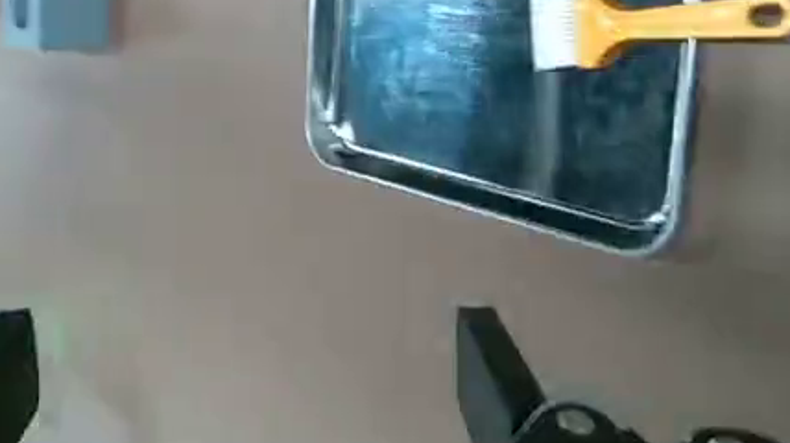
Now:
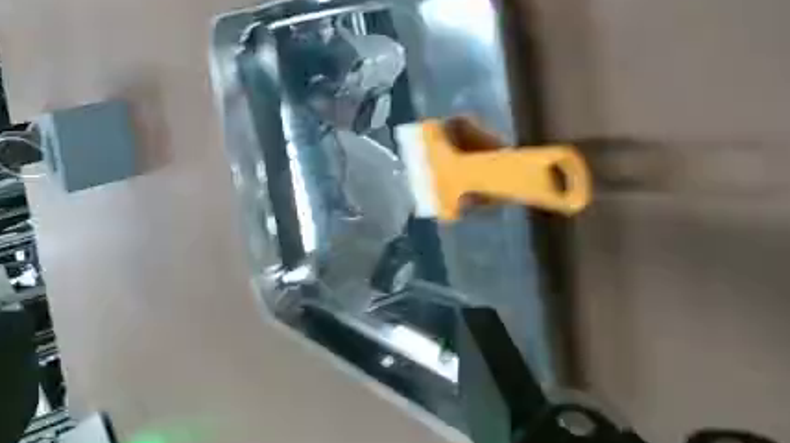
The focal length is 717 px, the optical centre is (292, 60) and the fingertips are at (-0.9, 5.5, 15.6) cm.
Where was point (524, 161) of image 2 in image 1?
[711, 9]
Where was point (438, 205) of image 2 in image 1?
[578, 56]
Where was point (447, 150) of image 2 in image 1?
[604, 10]
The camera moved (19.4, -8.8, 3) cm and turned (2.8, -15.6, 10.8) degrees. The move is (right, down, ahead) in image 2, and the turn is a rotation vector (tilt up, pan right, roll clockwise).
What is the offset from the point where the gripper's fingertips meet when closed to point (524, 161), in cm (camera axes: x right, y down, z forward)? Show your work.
In image 1: (711, 9)
Lens distortion: small
Without the rotation = (711, 9) rotated by (-2.8, 15.6, -10.8) degrees = (1007, -80)
Shift in x = 1007 - 524 = 483 px
Pixels from centre = 1007 - 292 = 715 px
Depth = (focal length × move right - pixels from centre × move ahead) / shift = (717 × 19.4 - 715 × 3) / 483 = (13909.8 - 2145) / 483 = 11764.8 / 483 = 24.4 cm
Right of the camera = (x - centre x) × depth / focal length = (524 - 292) × 24.4 / 717 = 7.9 cm
Down from the camera = (y - centre y) × depth / focal length = (161 - 60) × 24.4 / 717 = 3.4 cm
Offset = (right, down, depth) - fingertips = (7.9, 3.4, 24.4) - (-0.9, 5.5, 15.6) = (8.8, -2.1, 8.8) cm
Would the fingertips close on that exact spot? no
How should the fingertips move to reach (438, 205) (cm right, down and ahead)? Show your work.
In image 1: (578, 56)
Lens distortion: small
Without the rotation = (578, 56) rotated by (-2.8, 15.6, -10.8) degrees = (834, 10)
Shift in x = 834 - 438 = 396 px
Pixels from centre = 834 - 292 = 542 px
Depth = (focal length × move right - pixels from centre × move ahead) / shift = (717 × 19.4 - 542 × 3) / 396 = (13909.8 - 1626) / 396 = 12283.8 / 396 = 31.0 cm
Right of the camera = (x - centre x) × depth / focal length = (438 - 292) × 31.0 / 717 = 6.3 cm
Down from the camera = (y - centre y) × depth / focal length = (205 - 60) × 31.0 / 717 = 6.3 cm
Offset = (right, down, depth) - fingertips = (6.3, 6.3, 31.0) - (-0.9, 5.5, 15.6) = (7.2, 0.8, 15.4) cm
Would the fingertips close on that exact spot? no
